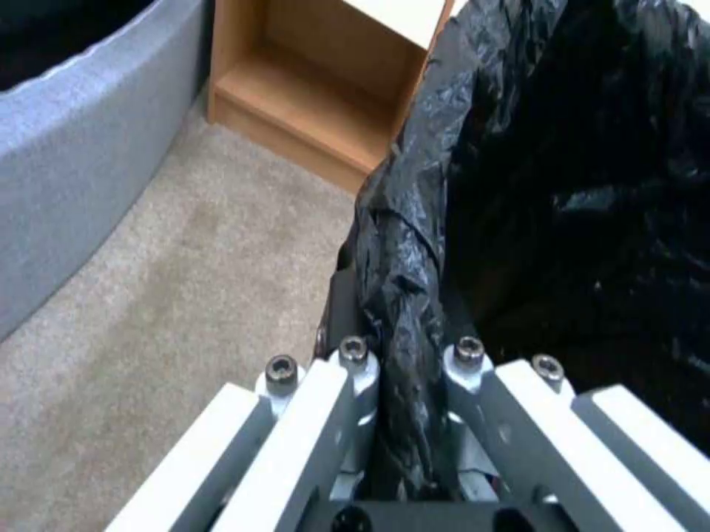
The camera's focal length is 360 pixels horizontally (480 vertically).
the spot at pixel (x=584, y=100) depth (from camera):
7.0 inches
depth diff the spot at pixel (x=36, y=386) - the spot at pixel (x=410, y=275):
11.3 inches
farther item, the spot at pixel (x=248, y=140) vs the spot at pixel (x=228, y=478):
The spot at pixel (x=248, y=140)
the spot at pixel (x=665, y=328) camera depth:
8.0 inches
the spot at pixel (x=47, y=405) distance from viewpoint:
15.1 inches
